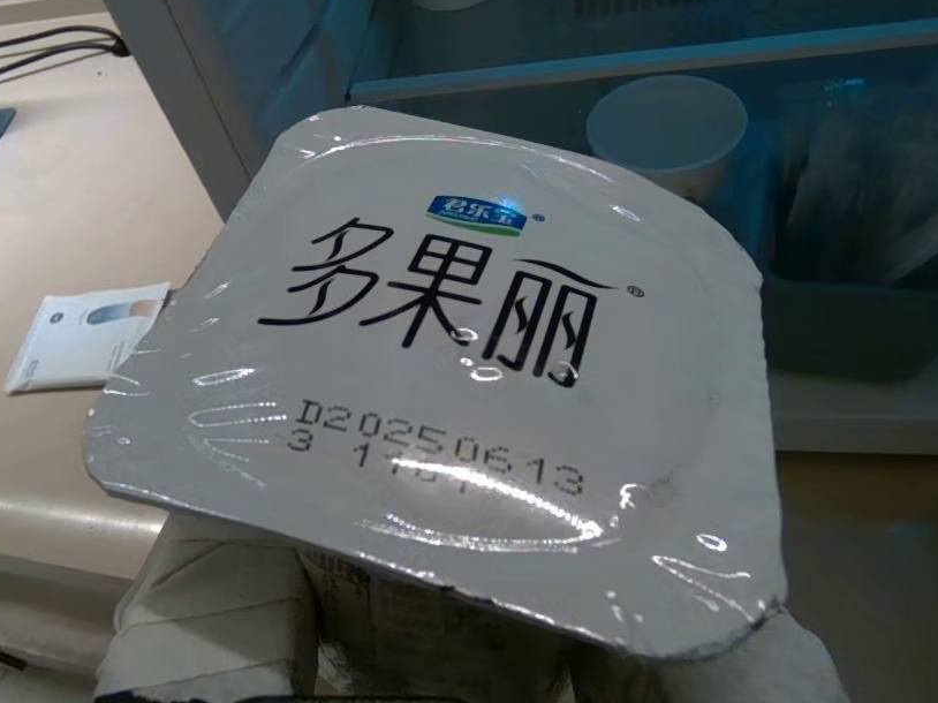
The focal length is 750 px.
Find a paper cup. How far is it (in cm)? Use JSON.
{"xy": [665, 128], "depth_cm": 37.6}
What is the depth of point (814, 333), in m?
0.345
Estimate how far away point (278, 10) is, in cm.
29.3
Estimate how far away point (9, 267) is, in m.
0.694
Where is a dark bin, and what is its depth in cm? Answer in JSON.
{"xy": [878, 301], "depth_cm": 31.4}
